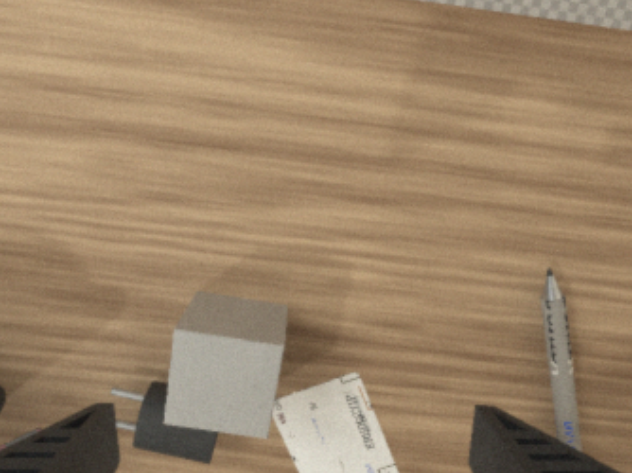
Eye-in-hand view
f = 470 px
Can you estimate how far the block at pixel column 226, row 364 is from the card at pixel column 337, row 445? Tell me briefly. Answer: Just about 10.5 centimeters.
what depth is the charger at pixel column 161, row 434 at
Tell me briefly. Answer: That's 23.4 centimeters.
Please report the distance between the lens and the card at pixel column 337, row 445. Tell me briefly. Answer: That's 26.7 centimeters.
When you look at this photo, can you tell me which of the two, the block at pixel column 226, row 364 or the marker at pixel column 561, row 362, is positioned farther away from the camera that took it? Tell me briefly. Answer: The marker lies farther out.
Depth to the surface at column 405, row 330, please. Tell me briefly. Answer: Around 25.2 centimeters.
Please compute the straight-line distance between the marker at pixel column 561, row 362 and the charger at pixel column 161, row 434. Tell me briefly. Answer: About 20.9 centimeters.
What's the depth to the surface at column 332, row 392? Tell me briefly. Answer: It's about 25.9 centimeters away.
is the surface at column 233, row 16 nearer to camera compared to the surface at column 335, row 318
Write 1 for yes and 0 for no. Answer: 1
